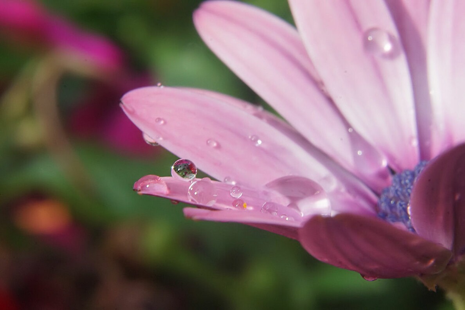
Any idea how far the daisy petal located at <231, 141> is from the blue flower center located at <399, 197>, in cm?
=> 2.1
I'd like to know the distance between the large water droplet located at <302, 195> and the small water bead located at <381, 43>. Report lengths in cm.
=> 2.3
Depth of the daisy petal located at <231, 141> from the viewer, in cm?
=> 8.1
